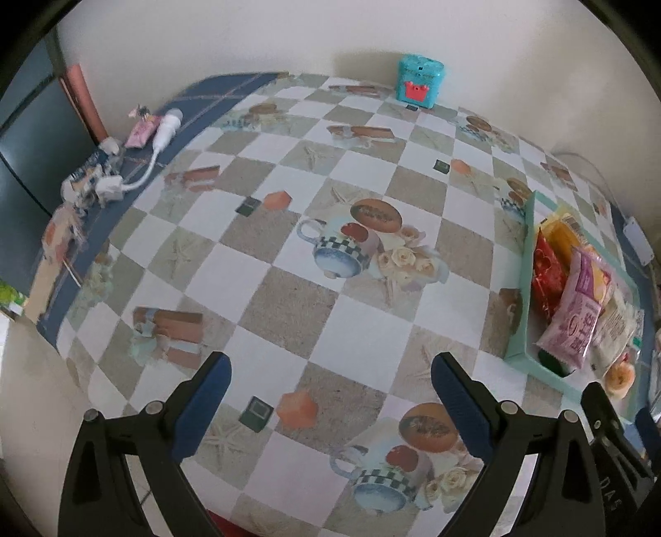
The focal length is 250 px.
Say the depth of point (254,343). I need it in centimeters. approximately 19.5 cm
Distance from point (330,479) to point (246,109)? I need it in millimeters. approximately 521 mm
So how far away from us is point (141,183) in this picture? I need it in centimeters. approximately 28.5 cm
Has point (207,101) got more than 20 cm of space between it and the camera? yep
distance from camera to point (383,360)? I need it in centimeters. approximately 18.9 cm
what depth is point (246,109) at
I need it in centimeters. approximately 35.4 cm
